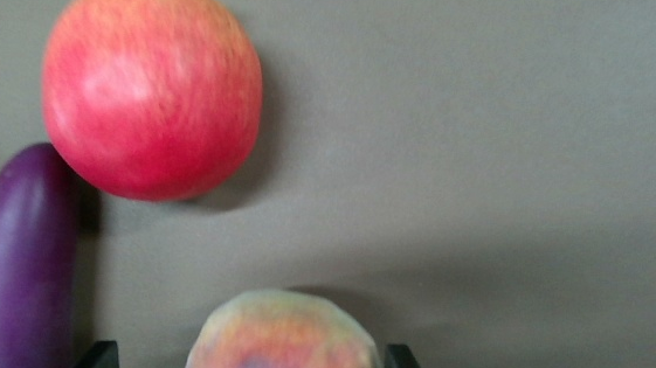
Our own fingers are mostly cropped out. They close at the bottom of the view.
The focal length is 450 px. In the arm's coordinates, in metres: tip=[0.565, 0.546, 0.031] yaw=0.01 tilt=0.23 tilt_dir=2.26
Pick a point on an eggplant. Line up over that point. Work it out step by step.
Eggplant: at (15, 323)
Where the gripper would land: (255, 354)
Gap right in the picture ~ -0.090 m
Gap up in the picture ~ 0.011 m
Picture right, in the arm's axes = (cos(yaw), sin(yaw)) = (cos(0.01), sin(0.01)) = (1.000, 0.010)
Picture up, in the arm's axes = (-sin(yaw), cos(yaw)) = (-0.010, 1.000)
Move = gap right * picture right + gap up * picture up = -0.090 * (1.000, 0.010) + 0.011 * (-0.010, 1.000) = (-0.090, 0.010) m
New position = tip + move = (0.565, 0.546) + (-0.090, 0.010) = (0.475, 0.556) m
Distance to move = sqrt((-0.090)**2 + 0.010**2) = 0.091 m
Lined up to begin with (within 0.02 m)? 0.091 >= 0.02, so no
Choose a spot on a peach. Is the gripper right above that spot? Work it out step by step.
Peach: at (280, 358)
Where the gripper would land: (255, 354)
Gap right in the picture ~ 0.013 m
Gap up in the picture ~ 0.008 m
Picture right, in the arm's axes = (cos(yaw), sin(yaw)) = (cos(0.01), sin(0.01)) = (1.000, 0.010)
Picture up, in the arm's axes = (-sin(yaw), cos(yaw)) = (-0.010, 1.000)
Move = gap right * picture right + gap up * picture up = 0.013 * (1.000, 0.010) + 0.008 * (-0.010, 1.000) = (0.013, 0.008) m
New position = tip + move = (0.565, 0.546) + (0.013, 0.008) = (0.578, 0.554) m
Distance to move = sqrt(0.013**2 + 0.008**2) = 0.015 m
Lined up (within 0.02 m)? 0.015 < 0.02, so yes
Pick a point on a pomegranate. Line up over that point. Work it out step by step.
Pomegranate: at (153, 66)
Where the gripper would land: (255, 354)
Gap right in the picture ~ -0.021 m
Gap up in the picture ~ 0.095 m
Picture right, in the arm's axes = (cos(yaw), sin(yaw)) = (cos(0.01), sin(0.01)) = (1.000, 0.010)
Picture up, in the arm's axes = (-sin(yaw), cos(yaw)) = (-0.010, 1.000)
Move = gap right * picture right + gap up * picture up = -0.021 * (1.000, 0.010) + 0.095 * (-0.010, 1.000) = (-0.022, 0.095) m
New position = tip + move = (0.565, 0.546) + (-0.022, 0.095) = (0.543, 0.641) m
Distance to move = sqrt((-0.022)**2 + 0.095**2) = 0.098 m
Lined up to begin with (within 0.02 m)? 0.098 >= 0.02, so no
